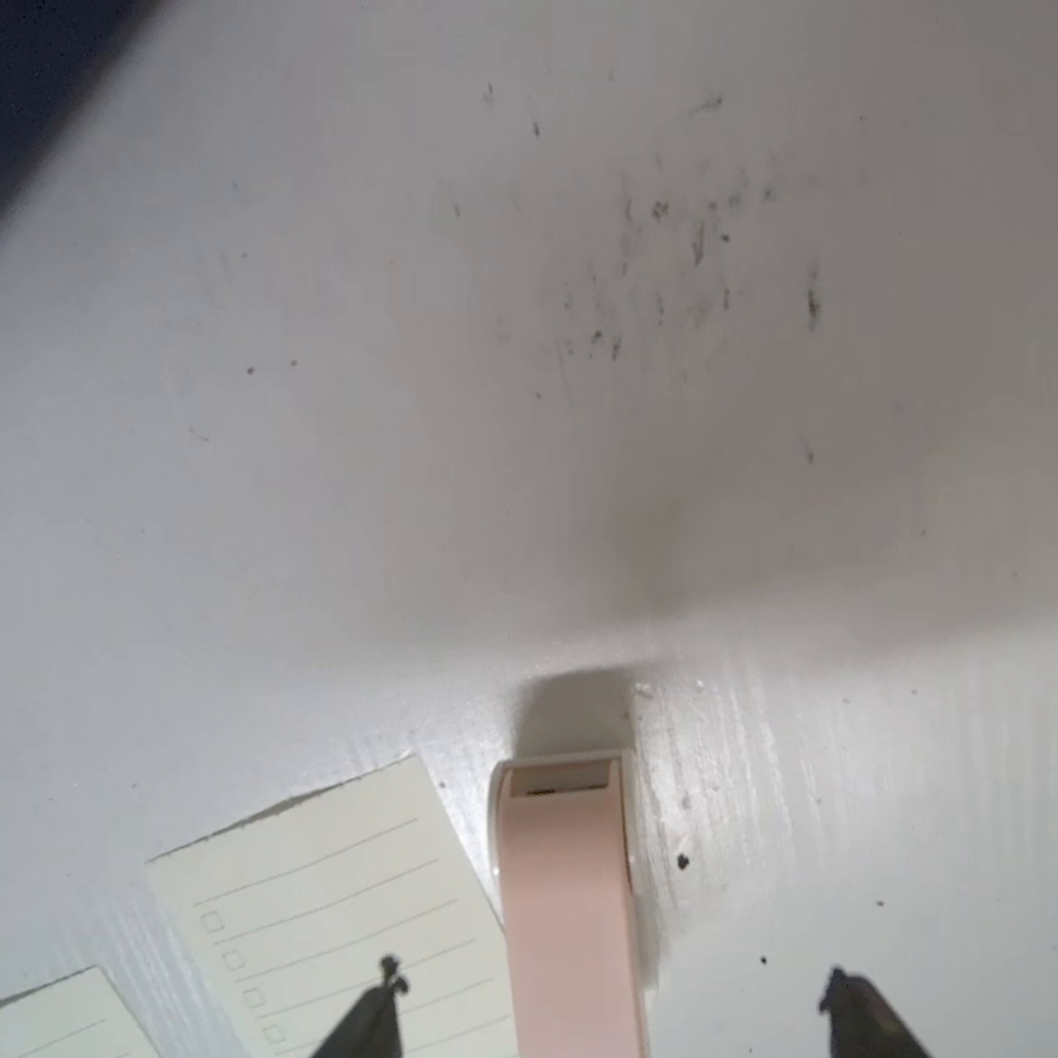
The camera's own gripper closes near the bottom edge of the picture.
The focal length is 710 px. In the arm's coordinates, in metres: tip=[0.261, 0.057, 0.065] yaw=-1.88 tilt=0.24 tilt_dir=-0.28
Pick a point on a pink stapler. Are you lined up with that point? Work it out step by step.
Pink stapler: pixel (574, 970)
Going straight down, the gripper lands at: (609, 894)
Offset right in the image: about -0.006 m
Offset up in the image: about -0.014 m
Image right, in the arm's axes = (cos(yaw), sin(yaw)) = (cos(-1.88), sin(-1.88)) = (-0.304, -0.953)
Image up, in the arm's axes = (-sin(yaw), cos(yaw)) = (0.953, -0.304)
Move = offset right * image right + offset up * image up = -0.006 * (-0.304, -0.953) + (-0.014) * (0.953, -0.304) = (-0.012, 0.010) m
New position = tip + move = (0.261, 0.057) + (-0.012, 0.010) = (0.249, 0.067) m
Length of the move = sqrt((-0.012)^2 + 0.010^2) = 0.016 m
Lined up (within 0.02 m)? 0.016 < 0.02, so yes
